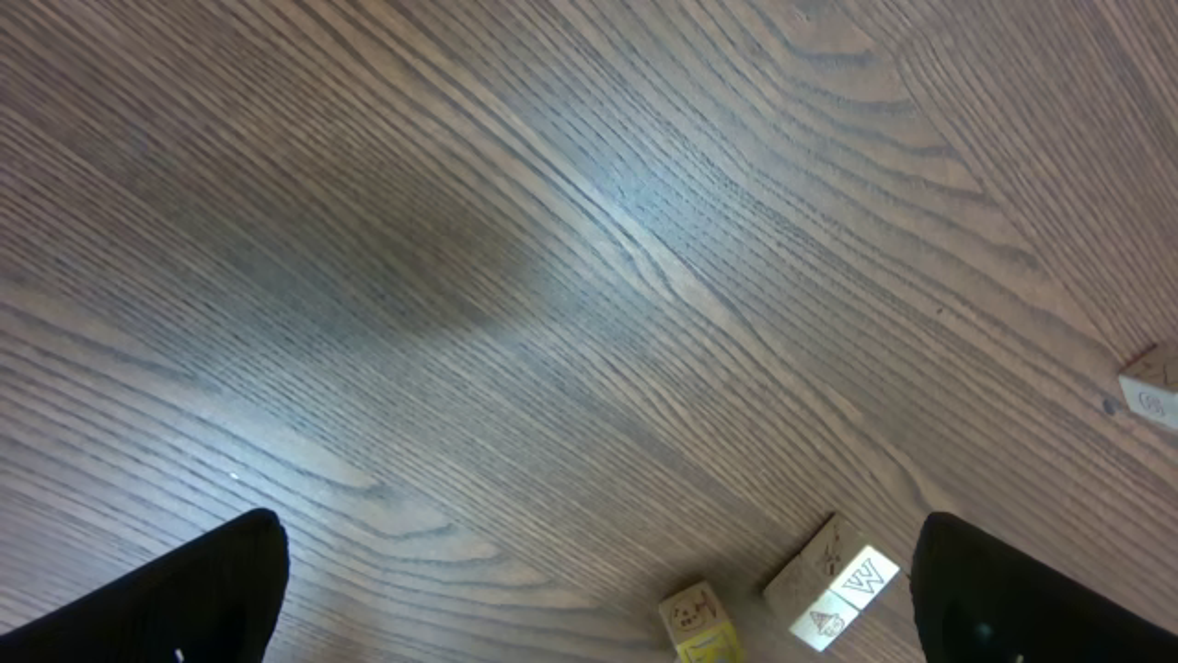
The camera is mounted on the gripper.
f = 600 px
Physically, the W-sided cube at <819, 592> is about two inches in length.
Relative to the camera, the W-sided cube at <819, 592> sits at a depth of twelve inches.
